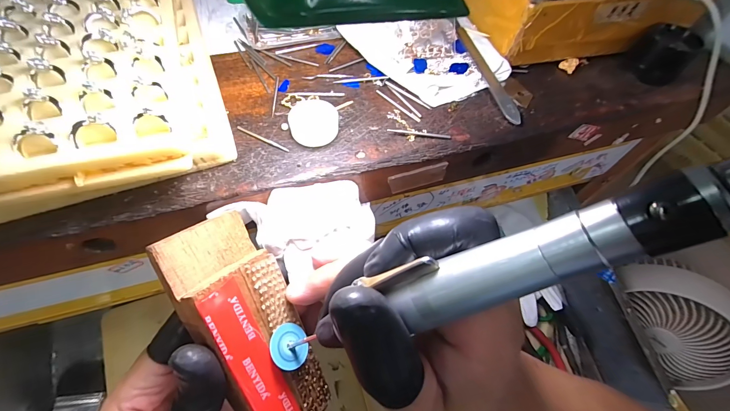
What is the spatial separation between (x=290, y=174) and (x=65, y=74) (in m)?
0.14

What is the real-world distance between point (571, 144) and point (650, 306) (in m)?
0.37

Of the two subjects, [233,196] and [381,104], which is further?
[381,104]

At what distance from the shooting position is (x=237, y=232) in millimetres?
174

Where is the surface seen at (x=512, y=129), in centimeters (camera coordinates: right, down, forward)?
(10.7, -5.5, 22.9)

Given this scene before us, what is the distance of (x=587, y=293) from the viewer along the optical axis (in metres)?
0.39

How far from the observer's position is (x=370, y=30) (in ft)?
0.89

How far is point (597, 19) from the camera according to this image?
237 millimetres

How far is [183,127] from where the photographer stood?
192 millimetres

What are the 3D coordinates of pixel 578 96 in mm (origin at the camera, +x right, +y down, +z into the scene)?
(167, -85, 247)

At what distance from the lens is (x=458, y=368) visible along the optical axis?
11.7cm

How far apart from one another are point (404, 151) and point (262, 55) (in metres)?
0.15

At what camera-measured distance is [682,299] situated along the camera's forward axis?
16.98 inches

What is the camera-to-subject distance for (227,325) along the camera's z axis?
0.15 m

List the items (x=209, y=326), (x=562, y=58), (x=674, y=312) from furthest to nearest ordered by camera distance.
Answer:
(x=674, y=312), (x=562, y=58), (x=209, y=326)

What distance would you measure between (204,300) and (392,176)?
13.7 cm

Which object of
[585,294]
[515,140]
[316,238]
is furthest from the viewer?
[585,294]

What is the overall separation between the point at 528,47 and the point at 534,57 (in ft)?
0.05

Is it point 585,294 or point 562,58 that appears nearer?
point 562,58

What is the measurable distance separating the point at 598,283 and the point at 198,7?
514 millimetres

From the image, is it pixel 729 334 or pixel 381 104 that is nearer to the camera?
pixel 381 104

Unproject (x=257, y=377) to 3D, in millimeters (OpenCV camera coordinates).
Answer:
(-53, 85, 157)

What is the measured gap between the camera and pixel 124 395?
0.16 m
